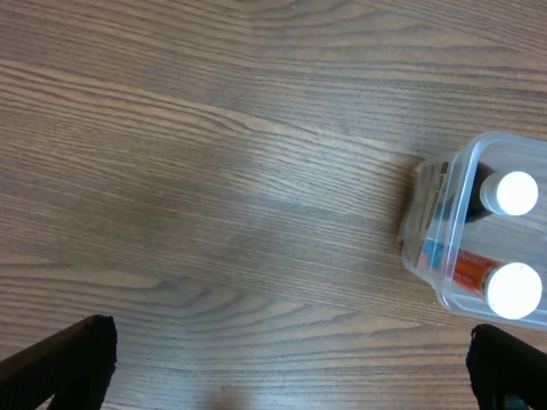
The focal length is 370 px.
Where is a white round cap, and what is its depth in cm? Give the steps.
Pixel: (513, 284)
Opposite edges: (487, 303), (539, 277)
Size in the image = sqrt((539 - 487)^2 + (303 - 277)^2) = 58 px
True size ≈ 3.5 cm
Depth = focal length * true size / size in the image = 370 * 3.5 / 58 = 22.3 cm
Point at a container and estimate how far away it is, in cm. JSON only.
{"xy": [541, 238], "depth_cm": 37.3}
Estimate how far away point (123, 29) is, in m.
0.31
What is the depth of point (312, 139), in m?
0.34
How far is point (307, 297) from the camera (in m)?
0.35
